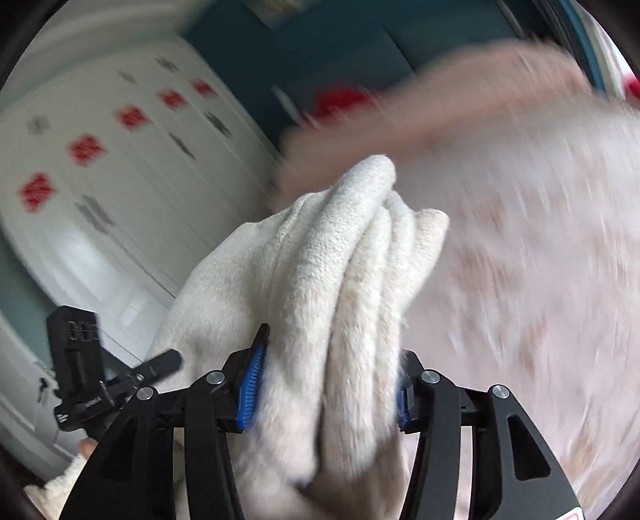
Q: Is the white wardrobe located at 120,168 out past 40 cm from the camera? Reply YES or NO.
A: YES
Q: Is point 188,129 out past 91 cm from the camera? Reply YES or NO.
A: YES
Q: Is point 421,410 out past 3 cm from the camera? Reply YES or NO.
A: YES
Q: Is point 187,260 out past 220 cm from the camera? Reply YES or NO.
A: NO
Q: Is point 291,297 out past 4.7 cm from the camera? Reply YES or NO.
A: YES
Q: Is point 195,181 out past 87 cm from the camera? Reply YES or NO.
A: YES
